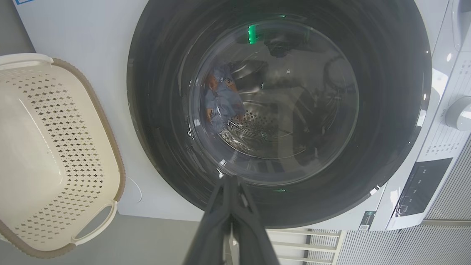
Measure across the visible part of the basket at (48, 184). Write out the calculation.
True size: about 29.8 cm
Endpoints: (48, 57), (48, 257)
Apparent size = 257 - 57 = 200 px
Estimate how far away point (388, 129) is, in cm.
29.4
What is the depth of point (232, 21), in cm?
29.6
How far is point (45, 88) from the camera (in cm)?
33.7
